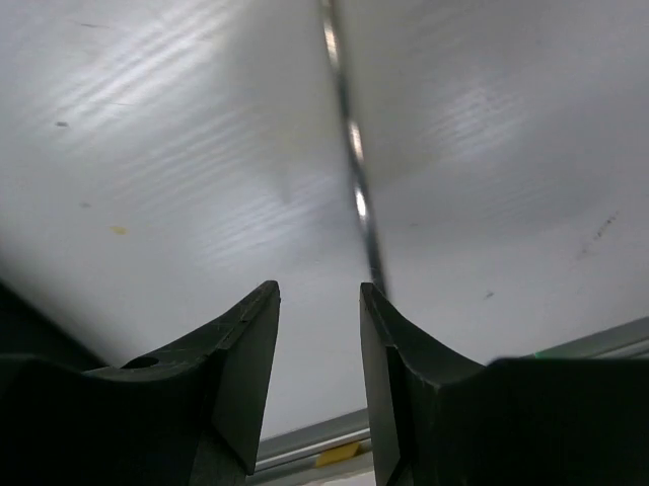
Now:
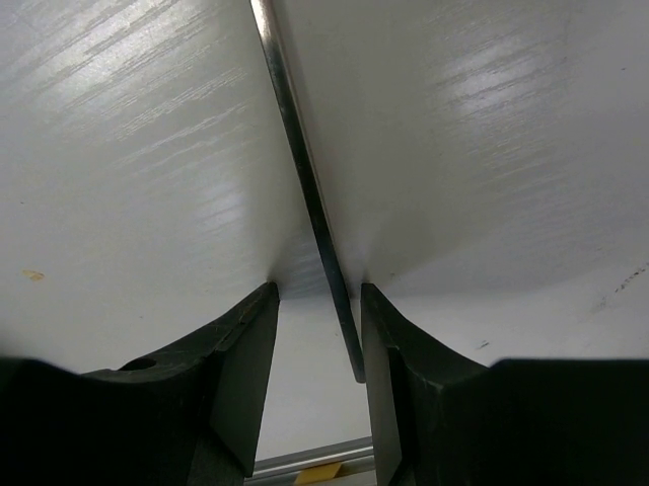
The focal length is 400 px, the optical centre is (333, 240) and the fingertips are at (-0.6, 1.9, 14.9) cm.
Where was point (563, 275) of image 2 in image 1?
[549, 224]
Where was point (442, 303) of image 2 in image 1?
[451, 251]
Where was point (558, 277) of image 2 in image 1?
[545, 225]
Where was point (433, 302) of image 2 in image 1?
[441, 250]
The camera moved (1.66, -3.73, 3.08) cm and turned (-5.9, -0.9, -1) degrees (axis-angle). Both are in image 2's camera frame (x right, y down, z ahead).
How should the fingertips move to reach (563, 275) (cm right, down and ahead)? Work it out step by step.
In image 1: (549, 224)
Lens distortion: small
With the camera's turn undone = (549, 224) rotated by (5.9, 0.9, 1) degrees = (560, 186)
Disparity in y = 186 − 275 = -89 px
Pixels from centre = 186 − 240 = -54 px
Depth = (focal length × move down − pixels from centre × move ahead) / disparity = (400 × (-3.73) − (-54) × 3.08) / (-89) = (-1492 − (-166.32)) / (-89) = -1325.68 / (-89) = 14.9 cm
Right of the camera = (x − centre x) × depth / focal length = (563 − 333) × 14.9 / 400 = 8.6 cm
Down from the camera = (y − centre y) × depth / focal length = (275 − 240) × 14.9 / 400 = 1.3 cm
Offset = (right, down, depth) − fingertips = (8.6, 1.3, 14.9) − (-0.6, 1.9, 14.9) = (9.2, -0.6, 0.0) cm
Between the fingers? no
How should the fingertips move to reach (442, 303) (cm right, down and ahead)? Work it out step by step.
In image 1: (451, 251)
Lens distortion: small
With the camera's turn undone = (451, 251) rotated by (5.9, 0.9, 1) degrees = (458, 212)
Disparity in y = 212 − 303 = -91 px
Pixels from centre = 212 − 240 = -28 px
Depth = (focal length × move down − pixels from centre × move ahead) / disparity = (400 × (-3.73) − (-28) × 3.08) / (-91) = (-1492 − (-86.24)) / (-91) = -1405.76 / (-91) = 15.4 cm
Right of the camera = (x − centre x) × depth / focal length = (442 − 333) × 15.4 / 400 = 4.2 cm
Down from the camera = (y − centre y) × depth / focal length = (303 − 240) × 15.4 / 400 = 2.4 cm
Offset = (right, down, depth) − fingertips = (4.2, 2.4, 15.4) − (-0.6, 1.9, 14.9) = (4.8, 0.5, 0.5) cm
Between the fingers? maybe
